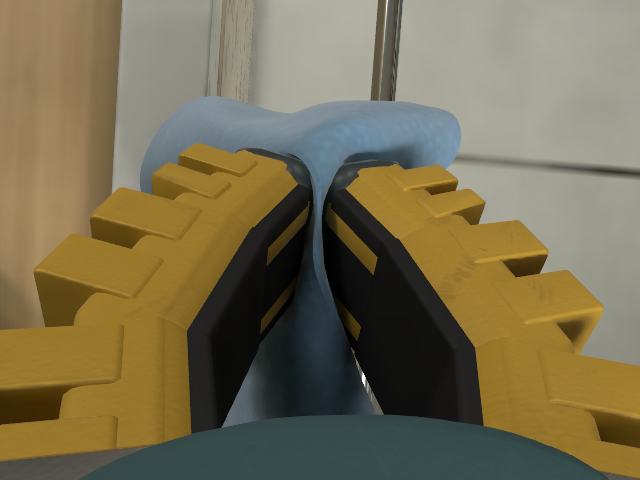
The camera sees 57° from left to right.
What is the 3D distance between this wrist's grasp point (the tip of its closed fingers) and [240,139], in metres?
0.038

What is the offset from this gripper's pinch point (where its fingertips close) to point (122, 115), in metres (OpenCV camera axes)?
(-0.087, -0.057, 0.147)

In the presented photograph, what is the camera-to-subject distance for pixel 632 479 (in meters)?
0.063

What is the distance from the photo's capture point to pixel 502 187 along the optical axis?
1.263 m

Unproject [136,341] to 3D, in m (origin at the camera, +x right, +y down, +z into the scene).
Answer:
(-0.022, 0.012, 0.072)

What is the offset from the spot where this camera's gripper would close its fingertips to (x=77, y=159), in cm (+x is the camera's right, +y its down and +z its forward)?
(-13.0, -4.5, 20.3)

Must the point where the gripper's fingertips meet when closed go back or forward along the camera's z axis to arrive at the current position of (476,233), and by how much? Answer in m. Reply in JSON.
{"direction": "back", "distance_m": 0.020}

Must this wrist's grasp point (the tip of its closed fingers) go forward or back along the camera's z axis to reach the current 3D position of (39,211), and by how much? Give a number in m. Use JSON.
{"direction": "forward", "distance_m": 0.203}

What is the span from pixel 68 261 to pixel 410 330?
0.051 m

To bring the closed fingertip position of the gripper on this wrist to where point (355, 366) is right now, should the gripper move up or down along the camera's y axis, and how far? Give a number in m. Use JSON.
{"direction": "down", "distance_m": 0.024}

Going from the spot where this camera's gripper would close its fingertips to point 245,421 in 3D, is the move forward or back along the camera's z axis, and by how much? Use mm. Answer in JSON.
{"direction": "forward", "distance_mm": 32}

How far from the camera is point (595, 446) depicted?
0.221ft

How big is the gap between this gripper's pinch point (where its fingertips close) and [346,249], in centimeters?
1.1

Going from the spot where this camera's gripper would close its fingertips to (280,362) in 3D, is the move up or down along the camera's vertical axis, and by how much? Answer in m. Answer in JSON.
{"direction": "down", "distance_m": 0.023}

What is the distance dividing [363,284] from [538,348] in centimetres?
3.6

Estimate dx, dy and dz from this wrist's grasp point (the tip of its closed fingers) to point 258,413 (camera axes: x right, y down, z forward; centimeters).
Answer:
(-1.3, 3.9, 1.9)

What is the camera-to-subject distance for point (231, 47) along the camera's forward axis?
441 mm

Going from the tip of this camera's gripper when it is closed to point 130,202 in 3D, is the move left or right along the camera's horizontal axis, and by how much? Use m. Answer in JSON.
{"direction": "left", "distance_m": 0.028}

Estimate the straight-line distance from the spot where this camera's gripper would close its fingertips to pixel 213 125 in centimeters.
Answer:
6.3

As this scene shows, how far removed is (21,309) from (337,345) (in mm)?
269
